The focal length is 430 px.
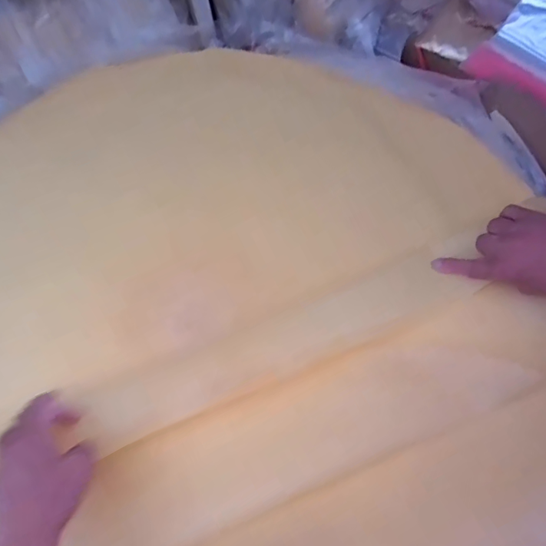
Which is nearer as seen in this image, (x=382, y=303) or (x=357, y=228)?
(x=382, y=303)

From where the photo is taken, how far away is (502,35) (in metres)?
0.542

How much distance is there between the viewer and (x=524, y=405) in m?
0.388

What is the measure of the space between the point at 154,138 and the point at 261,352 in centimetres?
36.5

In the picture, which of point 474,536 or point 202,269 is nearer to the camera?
point 474,536

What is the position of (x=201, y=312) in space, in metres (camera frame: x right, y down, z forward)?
(-0.077, 0.046, 0.482)

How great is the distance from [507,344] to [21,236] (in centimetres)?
59.7

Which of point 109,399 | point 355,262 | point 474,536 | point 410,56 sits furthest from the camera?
point 410,56

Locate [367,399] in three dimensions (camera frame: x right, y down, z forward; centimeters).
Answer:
(9.4, 12.7, 41.3)

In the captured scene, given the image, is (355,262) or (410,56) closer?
(355,262)

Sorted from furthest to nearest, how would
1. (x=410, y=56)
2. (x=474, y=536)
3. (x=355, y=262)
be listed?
(x=410, y=56), (x=355, y=262), (x=474, y=536)

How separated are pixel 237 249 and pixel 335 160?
188 millimetres

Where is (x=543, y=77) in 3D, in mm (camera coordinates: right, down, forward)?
(315, -223, 511)

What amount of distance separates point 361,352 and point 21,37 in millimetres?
636

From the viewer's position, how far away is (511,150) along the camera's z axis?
0.537 m

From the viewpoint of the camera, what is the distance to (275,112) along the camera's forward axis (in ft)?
2.127

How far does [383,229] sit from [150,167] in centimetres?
32.7

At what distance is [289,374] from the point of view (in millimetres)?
435

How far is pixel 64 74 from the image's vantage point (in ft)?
2.319

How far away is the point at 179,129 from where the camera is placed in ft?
2.125

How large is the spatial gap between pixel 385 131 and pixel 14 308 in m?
0.524

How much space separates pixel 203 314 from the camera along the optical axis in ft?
1.576

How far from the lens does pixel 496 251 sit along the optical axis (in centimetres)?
42.6
